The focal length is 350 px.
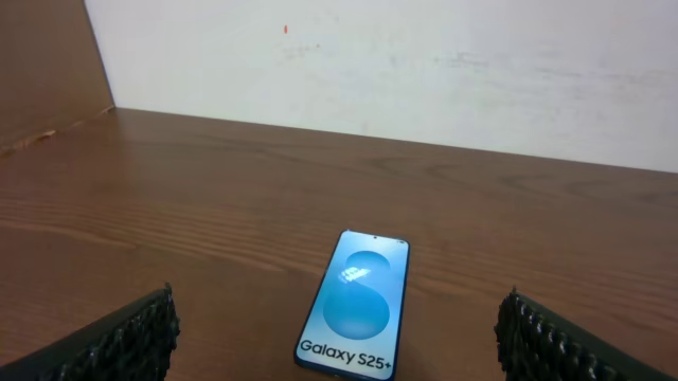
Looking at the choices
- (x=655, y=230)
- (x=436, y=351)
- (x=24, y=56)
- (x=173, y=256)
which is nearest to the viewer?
(x=436, y=351)

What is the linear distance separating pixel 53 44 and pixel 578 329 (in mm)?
730

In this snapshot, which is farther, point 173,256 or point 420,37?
point 420,37

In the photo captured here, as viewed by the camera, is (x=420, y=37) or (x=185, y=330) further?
(x=420, y=37)

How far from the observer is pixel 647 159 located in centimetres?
56.7

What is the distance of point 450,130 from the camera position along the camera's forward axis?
1.922ft

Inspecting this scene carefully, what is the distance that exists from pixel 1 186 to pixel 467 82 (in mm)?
653

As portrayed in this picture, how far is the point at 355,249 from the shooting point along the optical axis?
0.35 meters

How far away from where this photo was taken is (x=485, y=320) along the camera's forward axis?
0.969ft

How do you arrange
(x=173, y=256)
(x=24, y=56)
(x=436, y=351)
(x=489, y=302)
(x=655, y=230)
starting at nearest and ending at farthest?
(x=436, y=351) < (x=489, y=302) < (x=173, y=256) < (x=655, y=230) < (x=24, y=56)

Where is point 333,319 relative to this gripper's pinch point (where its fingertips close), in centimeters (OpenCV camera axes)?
(-0.6, 7.0, 18.4)

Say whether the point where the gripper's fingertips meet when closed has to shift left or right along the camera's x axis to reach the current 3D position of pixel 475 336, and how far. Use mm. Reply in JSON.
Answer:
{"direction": "right", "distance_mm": 111}

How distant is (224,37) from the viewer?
566mm

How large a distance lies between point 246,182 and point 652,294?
0.46m

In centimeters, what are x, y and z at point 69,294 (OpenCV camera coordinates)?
(-23.4, 8.9, 29.3)

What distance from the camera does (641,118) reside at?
0.54 m

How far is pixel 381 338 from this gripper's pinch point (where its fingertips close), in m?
0.19

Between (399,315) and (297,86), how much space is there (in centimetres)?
43.2

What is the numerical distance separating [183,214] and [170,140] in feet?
0.72

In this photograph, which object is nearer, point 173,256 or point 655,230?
point 173,256

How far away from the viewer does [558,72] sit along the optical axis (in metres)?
0.52

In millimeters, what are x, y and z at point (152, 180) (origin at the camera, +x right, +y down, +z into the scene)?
(-251, -14, 453)

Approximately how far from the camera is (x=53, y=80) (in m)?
0.54

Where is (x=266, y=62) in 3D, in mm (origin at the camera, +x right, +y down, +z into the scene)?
(-127, -215, 575)

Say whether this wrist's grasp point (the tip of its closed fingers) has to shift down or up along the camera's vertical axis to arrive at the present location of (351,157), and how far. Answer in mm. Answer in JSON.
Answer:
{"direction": "up", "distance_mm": 87}

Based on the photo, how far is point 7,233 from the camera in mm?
353

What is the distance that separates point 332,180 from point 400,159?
0.13 metres
